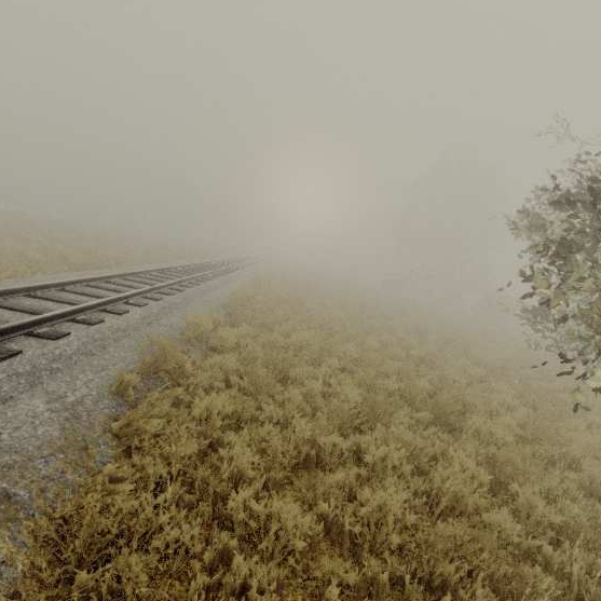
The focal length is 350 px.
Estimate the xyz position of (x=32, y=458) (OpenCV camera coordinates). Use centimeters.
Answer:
(-250, 148, 321)

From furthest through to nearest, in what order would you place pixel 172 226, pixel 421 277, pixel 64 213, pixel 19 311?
pixel 172 226 > pixel 64 213 > pixel 421 277 > pixel 19 311

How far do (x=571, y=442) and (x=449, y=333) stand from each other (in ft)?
39.0

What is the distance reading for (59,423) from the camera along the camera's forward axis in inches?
148

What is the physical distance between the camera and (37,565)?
2.58m

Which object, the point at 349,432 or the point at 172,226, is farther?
the point at 172,226

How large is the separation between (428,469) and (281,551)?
110 inches

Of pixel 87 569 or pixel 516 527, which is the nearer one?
pixel 87 569

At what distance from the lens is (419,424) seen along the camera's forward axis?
6623mm

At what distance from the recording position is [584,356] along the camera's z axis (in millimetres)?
11721

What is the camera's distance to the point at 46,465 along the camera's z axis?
126 inches

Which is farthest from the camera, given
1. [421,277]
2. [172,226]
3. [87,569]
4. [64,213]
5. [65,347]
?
[172,226]

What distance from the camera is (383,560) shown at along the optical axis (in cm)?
331

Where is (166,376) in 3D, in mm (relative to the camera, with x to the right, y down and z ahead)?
(-2224, 1270, 5749)

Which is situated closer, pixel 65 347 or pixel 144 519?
pixel 144 519

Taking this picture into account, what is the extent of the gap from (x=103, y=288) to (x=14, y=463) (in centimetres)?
745

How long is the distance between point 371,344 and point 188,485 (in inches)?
321

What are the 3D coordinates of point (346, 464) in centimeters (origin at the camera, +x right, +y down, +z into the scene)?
(66, 232, 475)

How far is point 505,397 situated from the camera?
27.2 feet

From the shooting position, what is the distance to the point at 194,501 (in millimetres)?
3648
